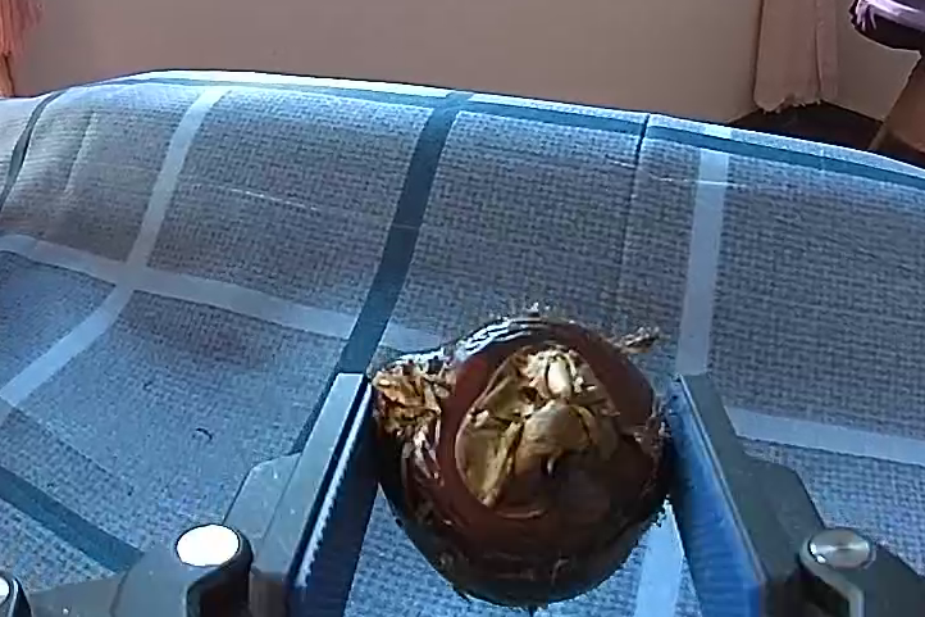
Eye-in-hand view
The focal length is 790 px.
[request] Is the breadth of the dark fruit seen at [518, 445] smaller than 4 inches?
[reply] yes
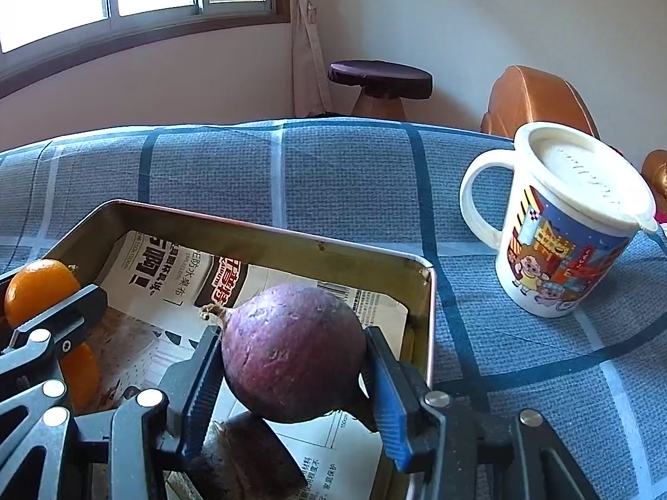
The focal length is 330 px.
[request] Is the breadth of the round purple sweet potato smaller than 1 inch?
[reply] no
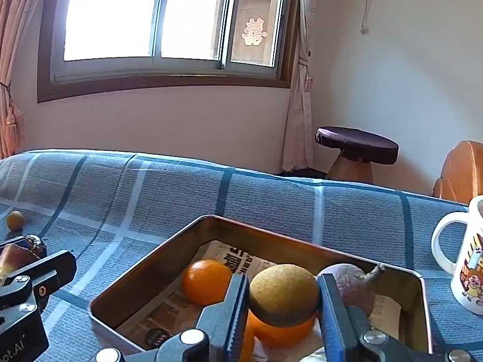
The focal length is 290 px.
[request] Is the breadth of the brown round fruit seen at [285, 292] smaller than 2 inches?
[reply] yes
